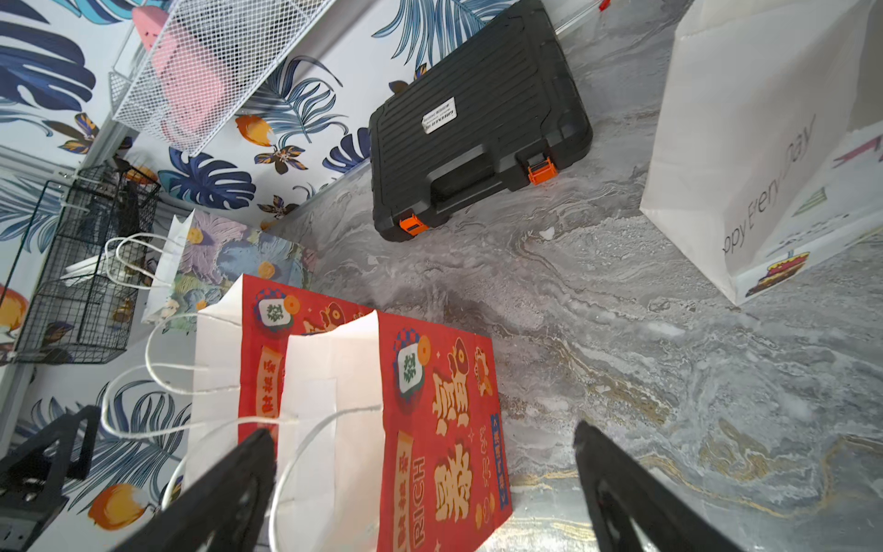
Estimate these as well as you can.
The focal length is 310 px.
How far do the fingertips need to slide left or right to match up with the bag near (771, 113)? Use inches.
right 8.6 inches

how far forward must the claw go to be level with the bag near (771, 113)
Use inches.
around 6.2 inches

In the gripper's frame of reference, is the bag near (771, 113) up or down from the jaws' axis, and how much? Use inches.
up 3.3 inches

